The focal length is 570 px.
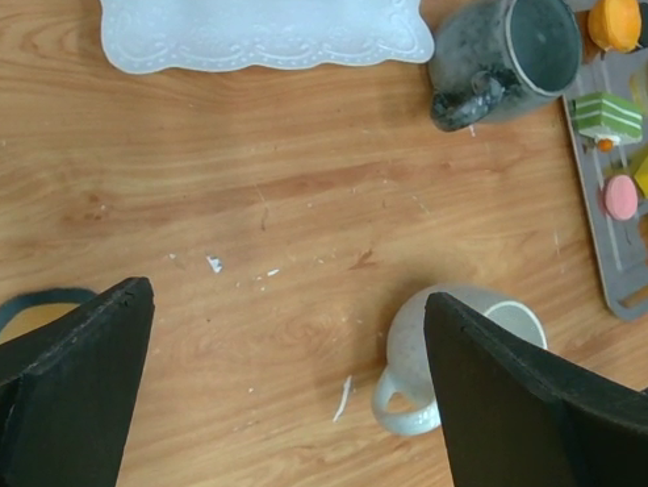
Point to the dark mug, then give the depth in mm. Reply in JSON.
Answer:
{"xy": [511, 38], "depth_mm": 385}

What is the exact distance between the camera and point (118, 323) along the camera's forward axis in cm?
11.9

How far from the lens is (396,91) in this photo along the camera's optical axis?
443mm

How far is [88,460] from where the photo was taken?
10.4 cm

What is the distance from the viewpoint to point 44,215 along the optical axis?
0.31 metres

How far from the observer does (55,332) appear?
100mm

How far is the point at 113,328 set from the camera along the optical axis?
0.12 meters

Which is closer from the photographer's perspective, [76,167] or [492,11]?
[76,167]

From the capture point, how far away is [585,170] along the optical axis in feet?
1.81

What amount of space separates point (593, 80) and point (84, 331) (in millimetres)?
587

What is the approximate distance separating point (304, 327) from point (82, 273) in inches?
6.00

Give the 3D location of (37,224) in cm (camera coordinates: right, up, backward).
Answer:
(-16.2, 1.1, -31.0)

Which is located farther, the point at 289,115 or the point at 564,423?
the point at 289,115

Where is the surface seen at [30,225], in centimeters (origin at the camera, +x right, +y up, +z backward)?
(-16.5, 1.0, -30.8)

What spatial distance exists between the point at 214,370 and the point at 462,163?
26.3cm

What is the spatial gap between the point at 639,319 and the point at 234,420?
44.6 centimetres

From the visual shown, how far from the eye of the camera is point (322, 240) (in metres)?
0.41

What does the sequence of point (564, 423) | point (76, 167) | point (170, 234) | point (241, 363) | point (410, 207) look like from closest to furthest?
point (564, 423)
point (76, 167)
point (170, 234)
point (241, 363)
point (410, 207)
